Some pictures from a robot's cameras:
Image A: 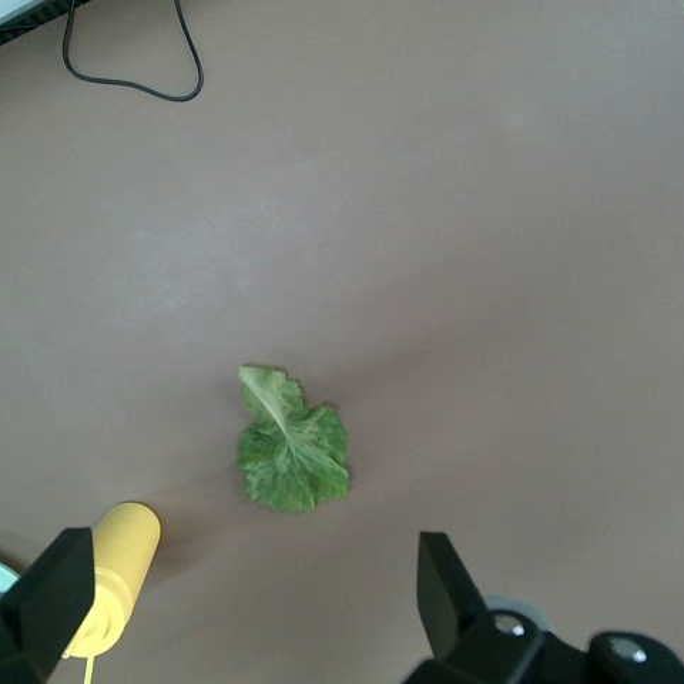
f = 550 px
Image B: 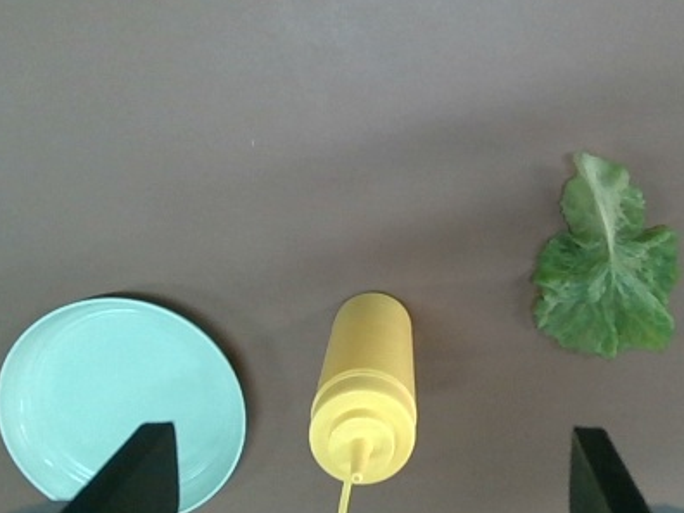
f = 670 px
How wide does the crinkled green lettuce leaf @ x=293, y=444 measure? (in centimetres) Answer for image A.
11.1 centimetres
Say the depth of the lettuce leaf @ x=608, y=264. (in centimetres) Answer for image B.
51.7 centimetres
